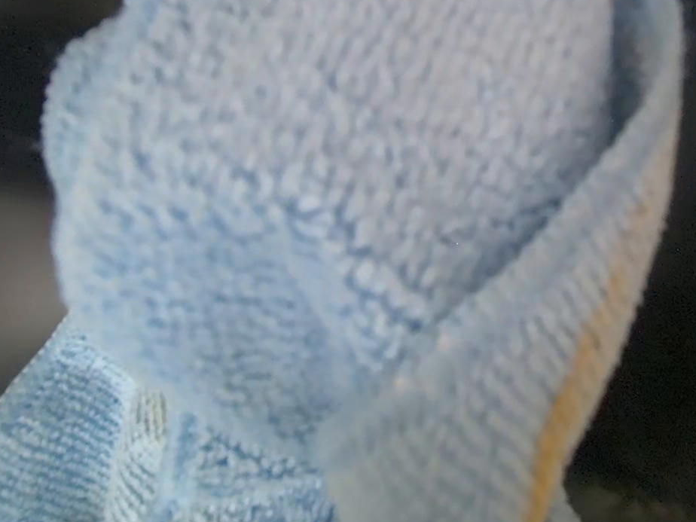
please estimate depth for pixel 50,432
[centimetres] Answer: Approx. 10.6 centimeters
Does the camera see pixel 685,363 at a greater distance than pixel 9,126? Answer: No
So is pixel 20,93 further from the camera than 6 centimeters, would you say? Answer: Yes
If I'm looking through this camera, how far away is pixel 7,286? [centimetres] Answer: Approx. 12.1 centimeters
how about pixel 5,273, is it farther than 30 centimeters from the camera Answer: No
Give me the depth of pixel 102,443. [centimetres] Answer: Approx. 10.9 centimeters
